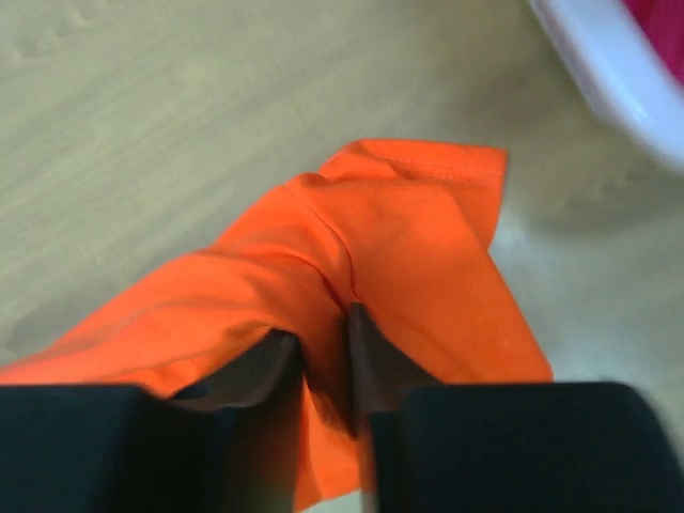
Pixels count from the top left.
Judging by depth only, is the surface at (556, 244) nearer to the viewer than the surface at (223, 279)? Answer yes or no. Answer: no
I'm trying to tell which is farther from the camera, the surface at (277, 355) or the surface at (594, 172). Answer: surface at (594, 172)
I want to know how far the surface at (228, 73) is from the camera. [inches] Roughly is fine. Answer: 9
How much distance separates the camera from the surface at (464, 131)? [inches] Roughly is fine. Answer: 8
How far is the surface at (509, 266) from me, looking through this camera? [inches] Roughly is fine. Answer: 8
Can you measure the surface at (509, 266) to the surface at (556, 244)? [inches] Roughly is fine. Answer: 1
